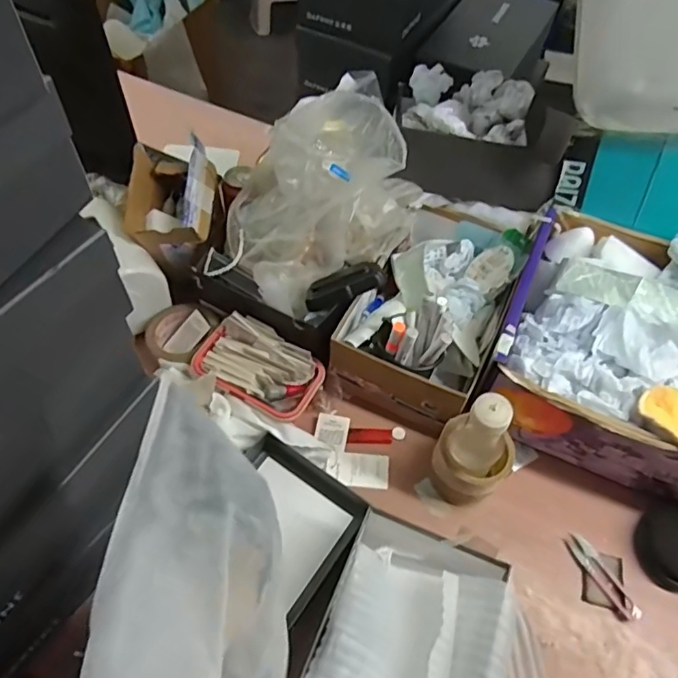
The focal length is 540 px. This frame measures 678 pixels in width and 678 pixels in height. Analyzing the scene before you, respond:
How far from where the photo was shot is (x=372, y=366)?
705mm

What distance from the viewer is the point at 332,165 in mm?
689

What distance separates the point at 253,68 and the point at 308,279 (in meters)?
1.764

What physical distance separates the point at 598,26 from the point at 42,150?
0.550 meters

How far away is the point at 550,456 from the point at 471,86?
55.4cm

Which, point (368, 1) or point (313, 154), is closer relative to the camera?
point (313, 154)

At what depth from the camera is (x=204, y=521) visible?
0.339 m

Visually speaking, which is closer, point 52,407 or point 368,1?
point 52,407

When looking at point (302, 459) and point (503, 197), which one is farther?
point (503, 197)

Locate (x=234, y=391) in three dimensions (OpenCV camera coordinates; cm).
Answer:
(-13.4, 6.8, 69.8)

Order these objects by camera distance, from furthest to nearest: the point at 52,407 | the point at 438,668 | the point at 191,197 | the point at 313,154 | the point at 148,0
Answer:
the point at 148,0, the point at 191,197, the point at 313,154, the point at 438,668, the point at 52,407

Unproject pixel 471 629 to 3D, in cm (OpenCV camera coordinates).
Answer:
(13.1, 28.6, 53.6)

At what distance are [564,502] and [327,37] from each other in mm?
798

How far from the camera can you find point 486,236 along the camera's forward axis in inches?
31.94

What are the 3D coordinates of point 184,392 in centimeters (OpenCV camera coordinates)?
(-10.3, 3.6, 36.2)

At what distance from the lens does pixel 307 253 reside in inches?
29.42

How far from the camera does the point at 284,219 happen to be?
0.708 m

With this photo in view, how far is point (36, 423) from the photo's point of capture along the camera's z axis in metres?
0.429

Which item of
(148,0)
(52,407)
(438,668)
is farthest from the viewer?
(148,0)

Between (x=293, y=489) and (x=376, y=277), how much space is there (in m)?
0.296

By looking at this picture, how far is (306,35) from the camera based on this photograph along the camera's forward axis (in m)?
0.912

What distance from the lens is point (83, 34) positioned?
668mm

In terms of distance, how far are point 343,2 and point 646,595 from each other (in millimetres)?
913
